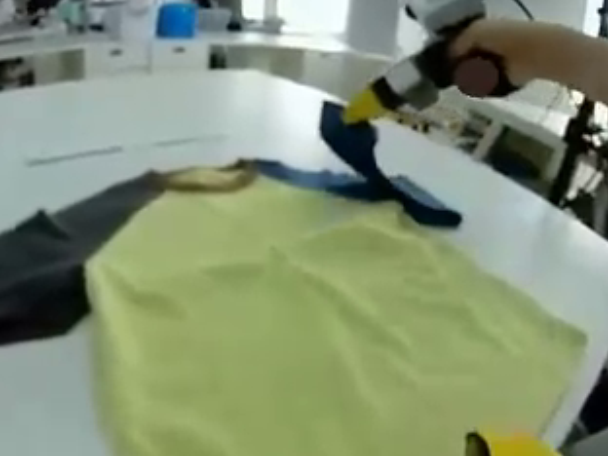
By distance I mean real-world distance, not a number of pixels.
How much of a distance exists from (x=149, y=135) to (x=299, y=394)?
0.479 m

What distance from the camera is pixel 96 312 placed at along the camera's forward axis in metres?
0.243

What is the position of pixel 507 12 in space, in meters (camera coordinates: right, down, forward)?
(2.318, -2.327, 3.667)

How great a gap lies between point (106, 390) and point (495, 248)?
0.419 metres

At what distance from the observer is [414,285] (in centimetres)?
34.2

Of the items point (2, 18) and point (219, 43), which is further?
point (2, 18)

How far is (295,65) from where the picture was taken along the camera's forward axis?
3.077m

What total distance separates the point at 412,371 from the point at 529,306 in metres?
0.169

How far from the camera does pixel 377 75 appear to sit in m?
3.451

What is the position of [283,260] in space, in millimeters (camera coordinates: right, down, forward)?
(-16, 26, 336)

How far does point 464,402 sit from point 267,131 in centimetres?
53.1

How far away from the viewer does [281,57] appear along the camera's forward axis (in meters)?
3.079

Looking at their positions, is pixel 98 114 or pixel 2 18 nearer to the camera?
pixel 98 114

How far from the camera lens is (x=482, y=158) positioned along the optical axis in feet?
7.019

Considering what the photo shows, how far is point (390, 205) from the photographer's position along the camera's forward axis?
0.456m

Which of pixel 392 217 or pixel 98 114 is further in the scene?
pixel 98 114

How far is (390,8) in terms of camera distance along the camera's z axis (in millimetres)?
3705

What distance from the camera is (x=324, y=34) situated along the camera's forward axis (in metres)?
4.998

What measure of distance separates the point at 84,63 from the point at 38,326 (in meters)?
2.317

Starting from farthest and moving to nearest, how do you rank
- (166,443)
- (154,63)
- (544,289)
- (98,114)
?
(154,63) → (98,114) → (544,289) → (166,443)

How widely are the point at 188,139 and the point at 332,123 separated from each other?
0.841 ft

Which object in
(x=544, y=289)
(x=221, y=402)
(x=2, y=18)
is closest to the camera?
(x=221, y=402)

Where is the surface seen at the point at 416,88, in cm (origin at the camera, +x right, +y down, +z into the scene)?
(10.8, -12.9, 36.3)
